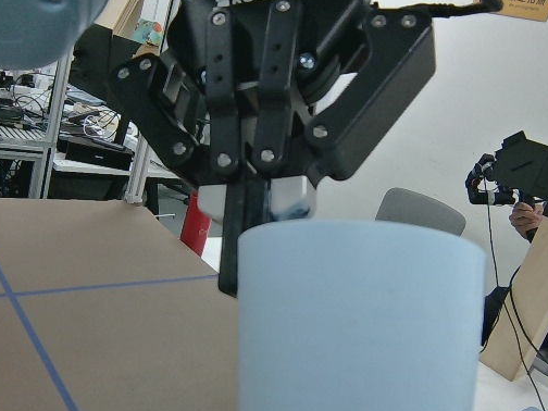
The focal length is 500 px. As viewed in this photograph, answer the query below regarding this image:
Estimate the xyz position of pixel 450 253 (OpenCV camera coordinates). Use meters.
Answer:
(0.046, 0.013, 0.129)

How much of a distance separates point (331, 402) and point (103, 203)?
3.963 ft

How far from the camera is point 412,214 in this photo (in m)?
2.57

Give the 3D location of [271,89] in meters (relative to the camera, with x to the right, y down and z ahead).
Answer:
(-0.001, -0.040, 0.172)

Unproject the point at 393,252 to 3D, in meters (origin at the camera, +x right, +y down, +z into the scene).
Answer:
(0.029, 0.012, 0.123)

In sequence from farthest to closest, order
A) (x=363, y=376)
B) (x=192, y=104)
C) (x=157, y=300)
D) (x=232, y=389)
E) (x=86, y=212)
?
(x=86, y=212) → (x=157, y=300) → (x=232, y=389) → (x=192, y=104) → (x=363, y=376)

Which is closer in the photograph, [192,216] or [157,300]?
[157,300]

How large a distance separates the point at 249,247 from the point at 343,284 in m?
0.03

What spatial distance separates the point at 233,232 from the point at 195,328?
696 mm

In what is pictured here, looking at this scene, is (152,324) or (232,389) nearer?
(232,389)

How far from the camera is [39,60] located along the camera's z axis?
0.21 metres

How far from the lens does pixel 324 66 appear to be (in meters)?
0.19

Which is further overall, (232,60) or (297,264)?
(232,60)

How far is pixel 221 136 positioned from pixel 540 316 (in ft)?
3.97

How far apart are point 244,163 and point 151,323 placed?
0.69m

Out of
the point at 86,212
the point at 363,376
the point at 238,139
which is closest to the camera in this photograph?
the point at 363,376

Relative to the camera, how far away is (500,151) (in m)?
1.24

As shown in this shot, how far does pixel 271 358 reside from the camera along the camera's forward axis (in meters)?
0.13

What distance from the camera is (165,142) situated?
0.19 metres

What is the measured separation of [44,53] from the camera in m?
0.21

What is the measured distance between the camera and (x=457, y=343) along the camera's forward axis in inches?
5.01

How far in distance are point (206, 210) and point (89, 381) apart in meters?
0.56

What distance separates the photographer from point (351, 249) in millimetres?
123
